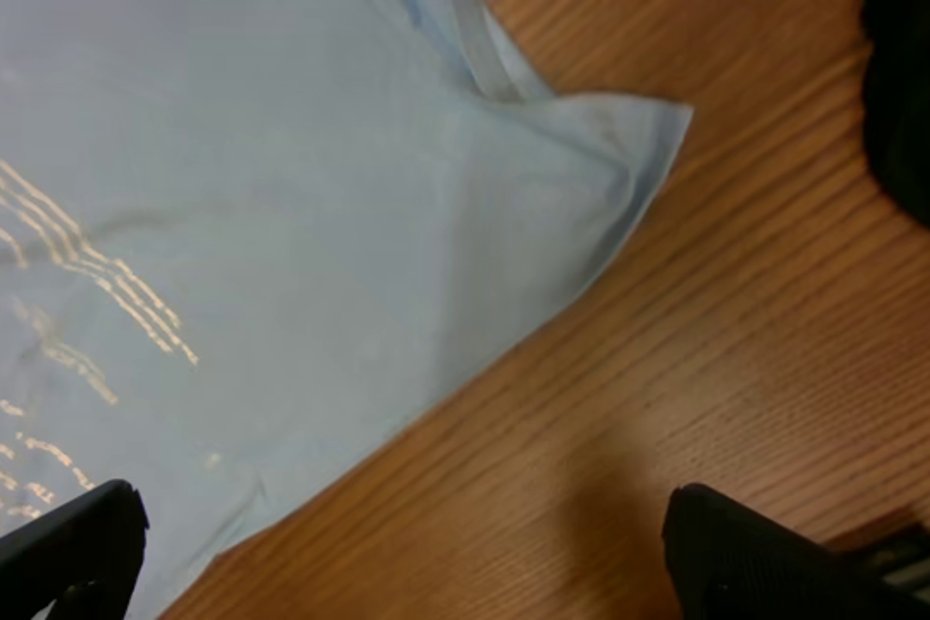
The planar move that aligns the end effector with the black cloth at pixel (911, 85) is 19 centimetres right and 6 centimetres up.
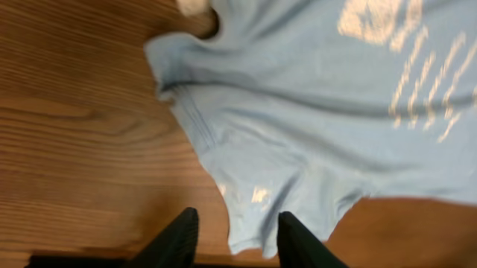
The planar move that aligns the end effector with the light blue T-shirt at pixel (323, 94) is 8 centimetres right and 0 centimetres up.
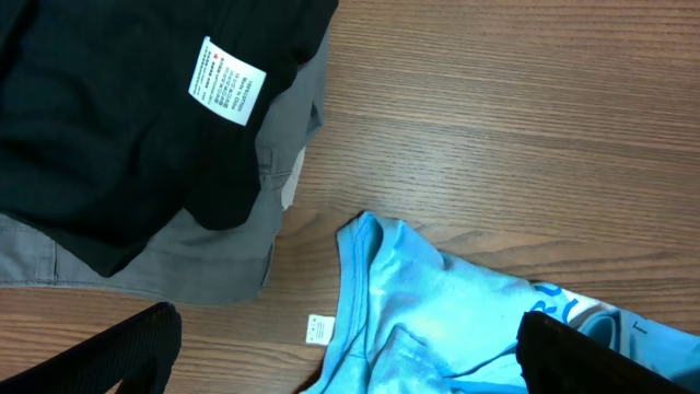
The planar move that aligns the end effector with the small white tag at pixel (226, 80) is 5 centimetres left and 5 centimetres up.
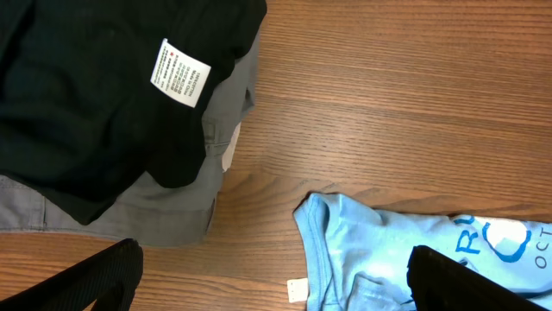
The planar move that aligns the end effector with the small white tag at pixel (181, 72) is 5 centimetres left and 5 centimetres up.
